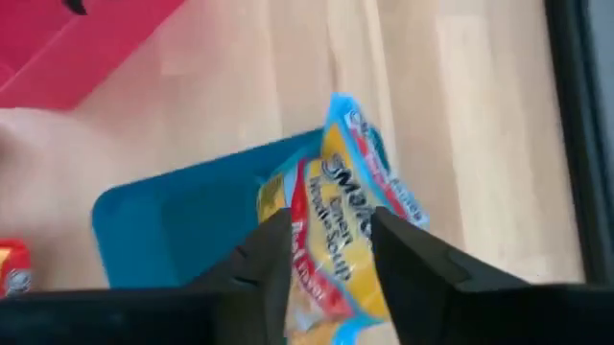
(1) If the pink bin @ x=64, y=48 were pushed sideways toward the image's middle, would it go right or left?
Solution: right
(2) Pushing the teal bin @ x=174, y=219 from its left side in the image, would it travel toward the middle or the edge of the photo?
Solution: the middle
